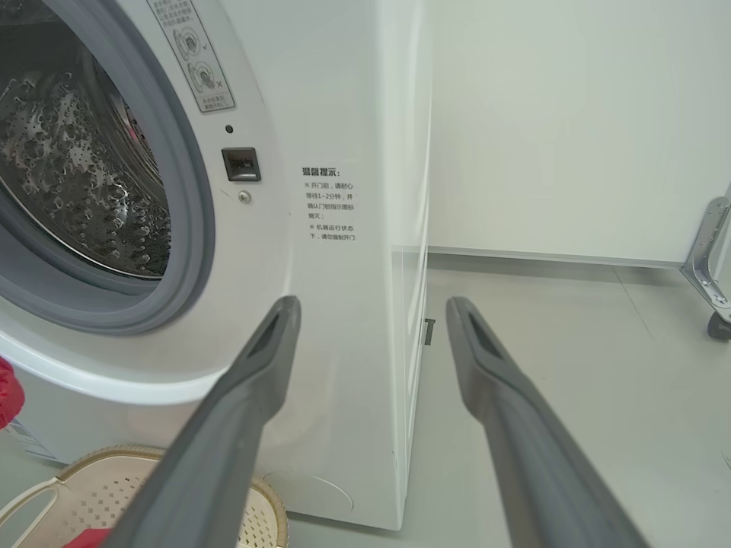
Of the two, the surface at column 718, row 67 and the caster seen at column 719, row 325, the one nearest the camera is the surface at column 718, row 67.
